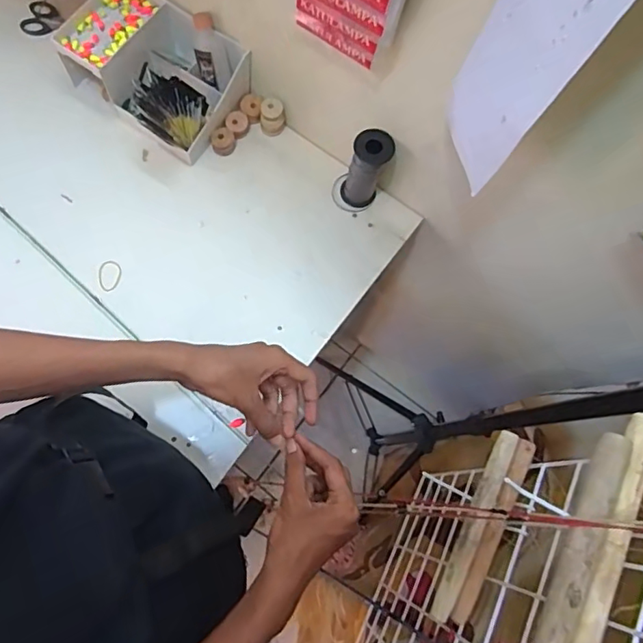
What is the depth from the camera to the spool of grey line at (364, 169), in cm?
70.5
